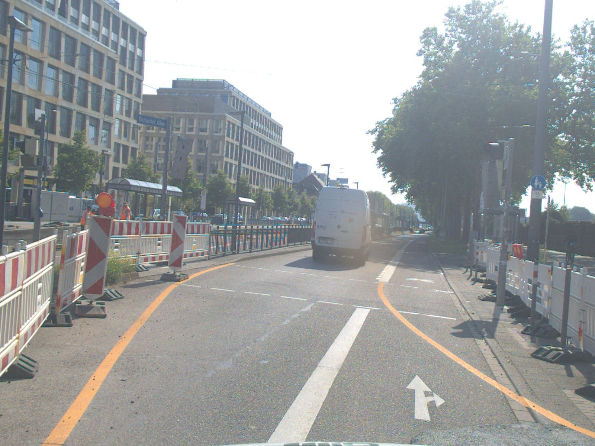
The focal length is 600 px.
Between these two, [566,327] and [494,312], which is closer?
[566,327]

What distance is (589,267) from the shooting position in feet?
25.3

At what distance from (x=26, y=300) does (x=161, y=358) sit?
1.41m

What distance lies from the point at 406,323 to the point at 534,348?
77.8 inches

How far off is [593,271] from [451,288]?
842 centimetres

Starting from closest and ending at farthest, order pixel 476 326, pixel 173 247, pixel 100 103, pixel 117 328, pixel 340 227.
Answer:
pixel 117 328 → pixel 476 326 → pixel 173 247 → pixel 340 227 → pixel 100 103

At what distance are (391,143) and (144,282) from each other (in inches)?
1321

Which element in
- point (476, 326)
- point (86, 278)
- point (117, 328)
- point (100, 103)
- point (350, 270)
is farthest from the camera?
point (100, 103)

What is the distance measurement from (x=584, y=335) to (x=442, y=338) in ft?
5.94

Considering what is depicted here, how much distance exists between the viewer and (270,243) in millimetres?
24127

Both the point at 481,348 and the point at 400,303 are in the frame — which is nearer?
the point at 481,348

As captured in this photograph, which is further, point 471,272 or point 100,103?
point 100,103

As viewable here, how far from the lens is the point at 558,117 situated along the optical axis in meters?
41.0

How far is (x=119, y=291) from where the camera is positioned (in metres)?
9.75

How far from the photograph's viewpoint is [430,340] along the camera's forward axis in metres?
8.20

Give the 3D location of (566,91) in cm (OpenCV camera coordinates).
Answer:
(2016, -943, 4493)

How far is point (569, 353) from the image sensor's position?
740 cm

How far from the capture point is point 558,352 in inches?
294

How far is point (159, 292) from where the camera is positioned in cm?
1054

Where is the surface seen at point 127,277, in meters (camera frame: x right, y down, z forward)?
(-3.24, 1.00, 11.44)

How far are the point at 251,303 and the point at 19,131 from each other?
55136 mm

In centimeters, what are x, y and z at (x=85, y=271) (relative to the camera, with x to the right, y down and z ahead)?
(-286, 62, 811)

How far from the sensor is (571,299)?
795cm
